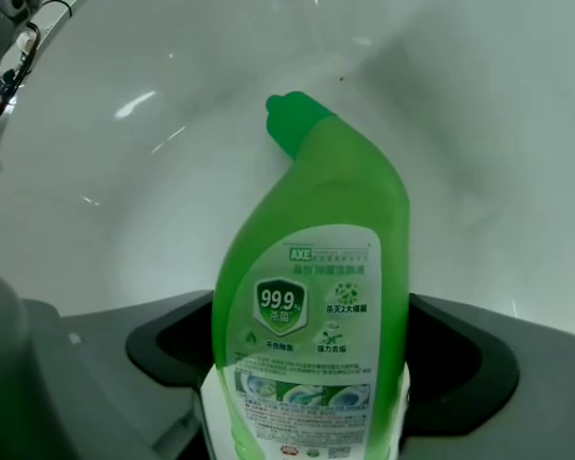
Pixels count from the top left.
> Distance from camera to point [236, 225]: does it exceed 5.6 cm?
yes
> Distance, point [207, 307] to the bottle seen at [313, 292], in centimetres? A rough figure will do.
Approximately 6 cm.
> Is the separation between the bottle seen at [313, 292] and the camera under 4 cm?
no
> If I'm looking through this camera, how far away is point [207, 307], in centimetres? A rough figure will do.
It's roughly 10 cm from the lens.
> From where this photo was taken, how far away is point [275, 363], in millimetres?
Point [275, 363] sits about 87 mm away.
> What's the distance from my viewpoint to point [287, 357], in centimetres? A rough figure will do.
Looks like 9 cm.
